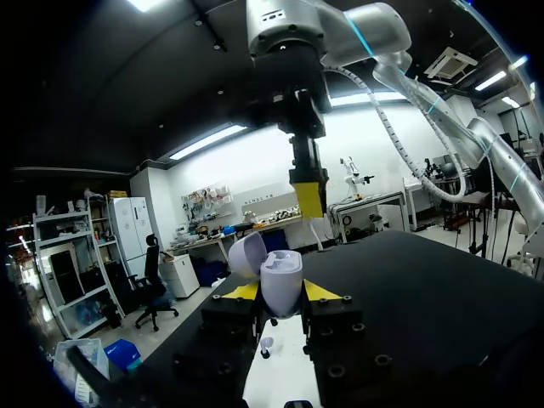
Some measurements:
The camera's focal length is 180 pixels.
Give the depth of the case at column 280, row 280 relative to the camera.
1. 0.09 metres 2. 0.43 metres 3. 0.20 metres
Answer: 1
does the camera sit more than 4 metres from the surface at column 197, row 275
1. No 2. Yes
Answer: 1
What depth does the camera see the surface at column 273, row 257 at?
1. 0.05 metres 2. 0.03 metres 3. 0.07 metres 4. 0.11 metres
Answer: 4
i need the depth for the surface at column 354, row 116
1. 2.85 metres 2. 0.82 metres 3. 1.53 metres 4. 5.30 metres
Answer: 1
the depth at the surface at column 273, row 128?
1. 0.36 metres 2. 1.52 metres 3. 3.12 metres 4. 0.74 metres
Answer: 3
